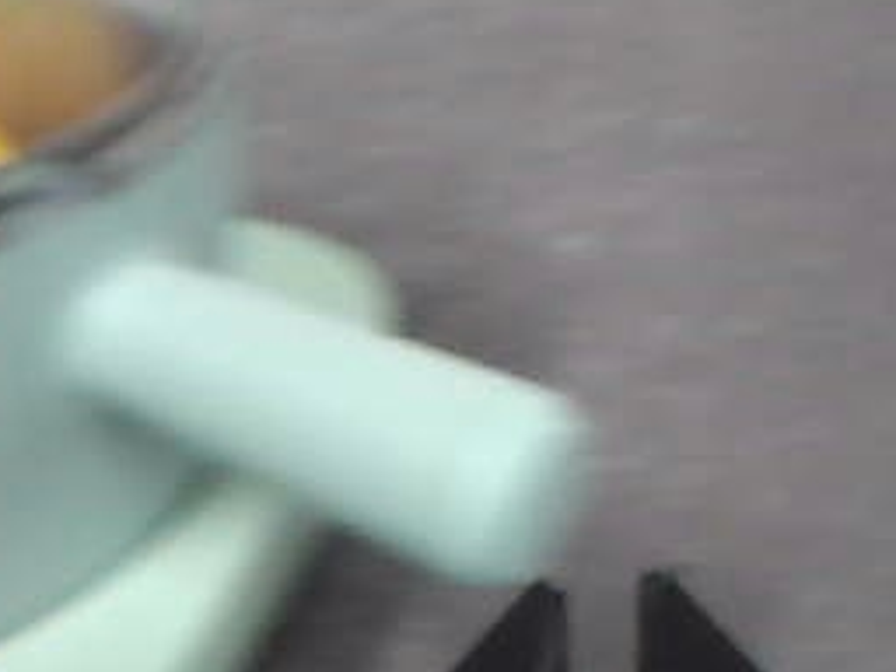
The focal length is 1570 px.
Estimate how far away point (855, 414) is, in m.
0.434
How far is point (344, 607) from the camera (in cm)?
36.4
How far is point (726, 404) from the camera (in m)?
0.435
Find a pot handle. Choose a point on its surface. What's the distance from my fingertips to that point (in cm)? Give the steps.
Where the fingertips would meet: pixel (607, 632), depth ≈ 12.3 cm
Pot handle: pixel (421, 449), depth ≈ 23.2 cm
Ahead = object depth − fingertip depth = 23.2 − 12.3 = 10.9 cm
Right of the fingertips ≈ -2.6 cm
Down from the fingertips ≈ -0.1 cm
Distance = √(ahead² + right² + down²) = √(10.9² + (-2.6)² + (-0.1)²) = 11.2 cm
